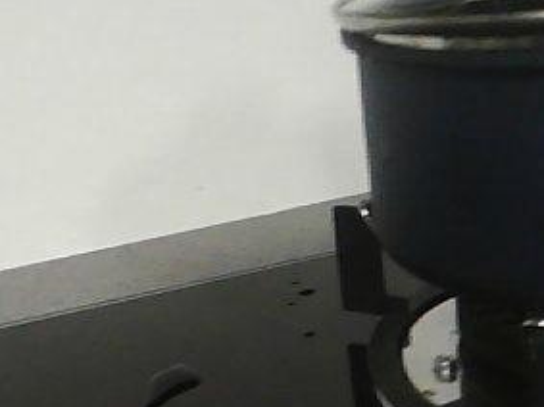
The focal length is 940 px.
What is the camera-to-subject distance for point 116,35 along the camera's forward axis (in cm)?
54.3

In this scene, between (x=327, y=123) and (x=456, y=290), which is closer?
(x=456, y=290)

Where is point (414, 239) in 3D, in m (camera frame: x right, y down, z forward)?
(0.046, 0.012, 0.315)

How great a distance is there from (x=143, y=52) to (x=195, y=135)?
6.0 cm

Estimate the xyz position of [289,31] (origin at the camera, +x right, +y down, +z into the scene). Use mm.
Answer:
(10, -103, 574)

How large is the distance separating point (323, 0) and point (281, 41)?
34 millimetres

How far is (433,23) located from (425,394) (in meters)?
0.144

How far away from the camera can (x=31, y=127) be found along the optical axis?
1.782 ft

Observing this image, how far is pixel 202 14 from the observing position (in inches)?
21.87

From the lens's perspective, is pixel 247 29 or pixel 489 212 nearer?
pixel 489 212

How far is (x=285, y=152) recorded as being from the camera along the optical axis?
1.954 ft

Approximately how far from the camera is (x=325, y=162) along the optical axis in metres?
0.605

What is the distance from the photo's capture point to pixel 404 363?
0.382 metres

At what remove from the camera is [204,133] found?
1.890 feet

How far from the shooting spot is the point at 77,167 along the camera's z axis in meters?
0.558

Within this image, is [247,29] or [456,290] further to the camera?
[247,29]

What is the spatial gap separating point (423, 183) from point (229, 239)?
0.267m

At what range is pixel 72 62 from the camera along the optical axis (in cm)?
54.0

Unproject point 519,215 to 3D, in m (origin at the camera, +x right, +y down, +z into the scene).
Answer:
(0.071, 0.004, 0.284)

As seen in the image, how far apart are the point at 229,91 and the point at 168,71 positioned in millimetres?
40

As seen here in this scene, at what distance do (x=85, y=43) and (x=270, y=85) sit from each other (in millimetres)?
115
